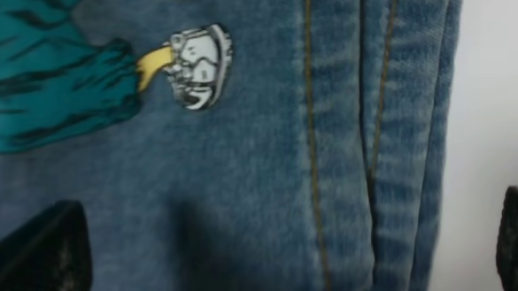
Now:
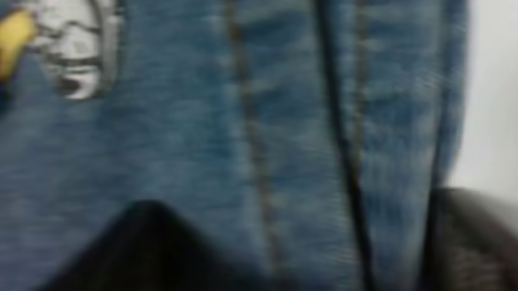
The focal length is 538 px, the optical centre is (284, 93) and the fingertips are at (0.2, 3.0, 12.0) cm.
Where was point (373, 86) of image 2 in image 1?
[389, 112]
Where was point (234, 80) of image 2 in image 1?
[304, 103]
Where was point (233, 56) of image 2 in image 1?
[306, 86]
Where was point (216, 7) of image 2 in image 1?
[301, 55]
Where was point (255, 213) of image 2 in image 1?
[307, 194]
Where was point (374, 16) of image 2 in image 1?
[395, 67]
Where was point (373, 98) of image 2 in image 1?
[388, 120]
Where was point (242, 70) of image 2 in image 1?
[311, 96]
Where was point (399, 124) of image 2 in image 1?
[405, 137]
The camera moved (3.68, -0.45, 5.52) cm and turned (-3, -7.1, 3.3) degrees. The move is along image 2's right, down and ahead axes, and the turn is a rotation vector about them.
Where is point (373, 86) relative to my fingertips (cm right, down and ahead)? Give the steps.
Match in image 1: (389, 112)
Lens distortion: small
Corrected for the turn = (389, 112) rotated by (3, 7.1, -3.3) degrees = (460, 76)
Shift in x = 460 - 373 = 87 px
Pixels from centre = 460 - 284 = 176 px
Depth = (focal length · move right - pixels from centre · move ahead) / shift = (538 · 3.68 - 176 · 5.52) / 87 = (1979.84 - 971.52) / 87 = 1008.32 / 87 = 11.6 cm
Right of the camera = (x - centre x) · depth / focal length = (373 - 284) · 11.6 / 538 = 1.9 cm
Down from the camera = (y - centre y) · depth / focal length = (86 - 93) · 11.6 / 538 = -0.2 cm
From the fingertips = (right, down, depth) - fingertips = (1.9, -0.2, 11.6) - (0.2, 3.0, 12.0) = (1.7, -3.2, -0.4) cm
Would closing now pinch that exact spot? no
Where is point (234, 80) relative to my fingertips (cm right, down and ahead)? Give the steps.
Match in image 1: (304, 103)
Lens distortion: small
Corrected for the turn = (304, 103) rotated by (3, 7.1, -3.3) degrees = (371, 72)
Shift in x = 371 - 234 = 137 px
Pixels from centre = 371 - 284 = 87 px
Depth = (focal length · move right - pixels from centre · move ahead) / shift = (538 · 3.68 - 87 · 5.52) / 137 = (1979.84 - 480.24) / 137 = 1499.6 / 137 = 10.9 cm
Right of the camera = (x - centre x) · depth / focal length = (234 - 284) · 10.9 / 538 = -1.0 cm
Down from the camera = (y - centre y) · depth / focal length = (80 - 93) · 10.9 / 538 = -0.3 cm
From the fingertips = (right, down, depth) - fingertips = (-1.0, -0.3, 10.9) - (0.2, 3.0, 12.0) = (-1.2, -3.3, -1.1) cm
Would closing now pinch that exact spot? no
